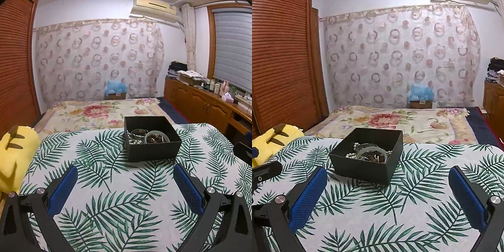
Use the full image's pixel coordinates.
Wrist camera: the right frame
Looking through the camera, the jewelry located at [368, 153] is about 13 inches away.
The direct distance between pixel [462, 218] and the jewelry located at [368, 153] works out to 9 inches.
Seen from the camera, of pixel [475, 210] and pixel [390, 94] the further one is pixel [390, 94].
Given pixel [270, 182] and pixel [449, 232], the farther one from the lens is pixel [270, 182].
